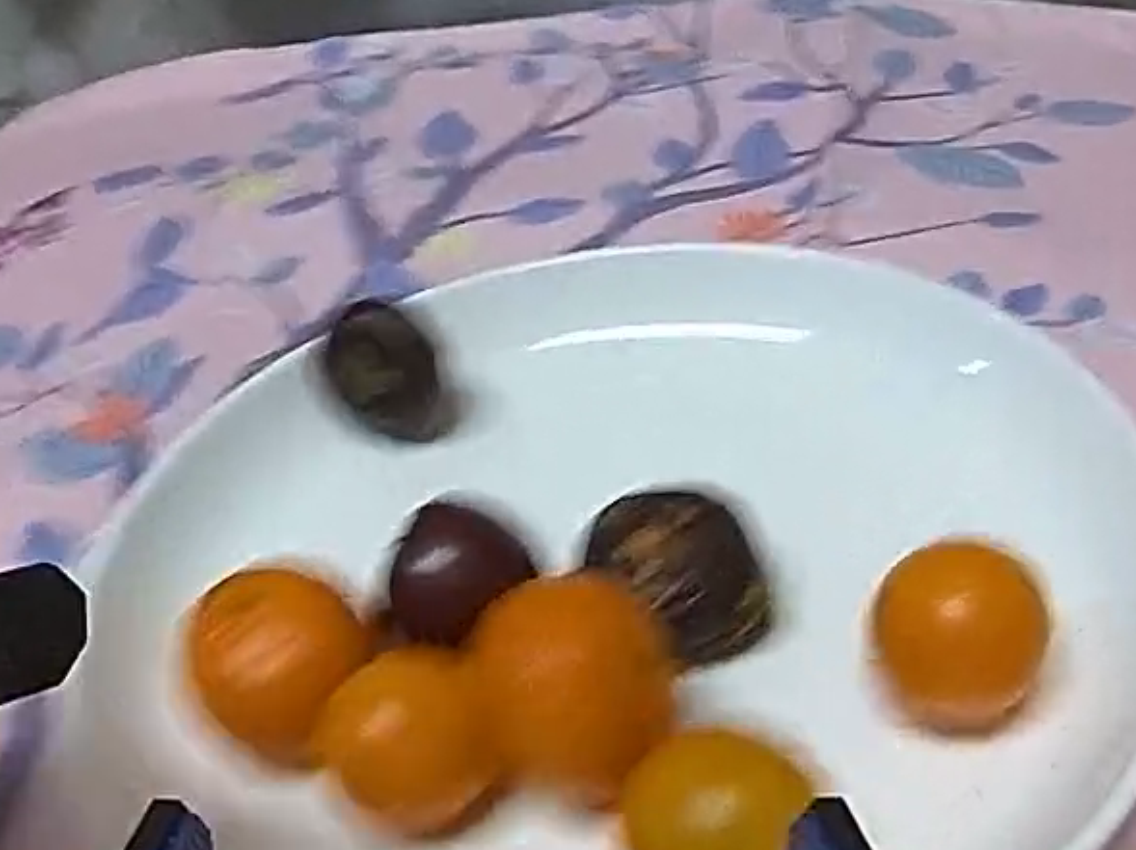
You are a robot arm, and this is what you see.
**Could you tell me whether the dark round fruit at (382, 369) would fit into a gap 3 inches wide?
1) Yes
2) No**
1

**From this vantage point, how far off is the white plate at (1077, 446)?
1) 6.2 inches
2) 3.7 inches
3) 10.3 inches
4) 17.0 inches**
3

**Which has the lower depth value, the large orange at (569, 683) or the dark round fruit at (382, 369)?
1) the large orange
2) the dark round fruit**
1

